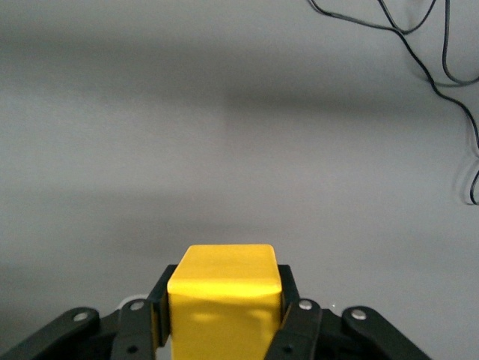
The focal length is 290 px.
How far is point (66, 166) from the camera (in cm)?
46.5
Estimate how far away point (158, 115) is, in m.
0.451
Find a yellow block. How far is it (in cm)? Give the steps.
Location: (223, 286)
Edge pixels: (169, 302), (280, 302)
Apparent span = 280 - 169 = 111 px
Real span: about 4.7 cm
Depth = focal length * real span / apparent span = 290 * 4.7 / 111 = 12.3 cm
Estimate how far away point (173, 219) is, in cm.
47.2
